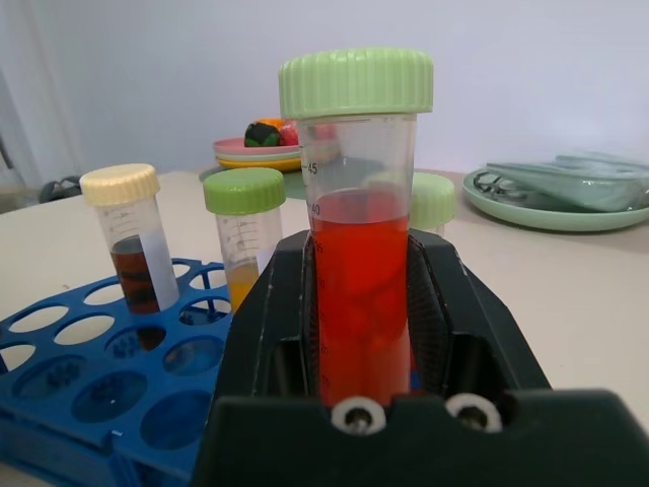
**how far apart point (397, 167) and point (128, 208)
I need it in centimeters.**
Measured point to point, point (397, 167) and point (128, 208) are 14.0 cm apart.

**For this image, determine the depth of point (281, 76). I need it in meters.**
The camera is separated from point (281, 76) by 0.081 m.

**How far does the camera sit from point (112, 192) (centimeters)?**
In camera coordinates, point (112, 192) has a depth of 17.5 cm.

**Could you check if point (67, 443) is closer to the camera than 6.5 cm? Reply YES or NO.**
NO

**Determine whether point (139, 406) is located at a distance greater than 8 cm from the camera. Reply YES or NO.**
YES

